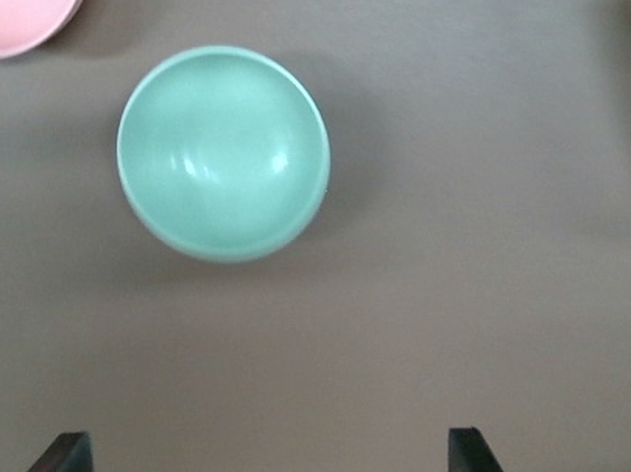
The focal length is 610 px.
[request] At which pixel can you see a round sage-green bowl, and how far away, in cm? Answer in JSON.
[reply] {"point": [223, 153], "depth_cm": 41.9}
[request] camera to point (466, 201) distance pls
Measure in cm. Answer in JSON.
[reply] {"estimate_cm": 43.4}
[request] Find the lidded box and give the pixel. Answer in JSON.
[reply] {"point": null}
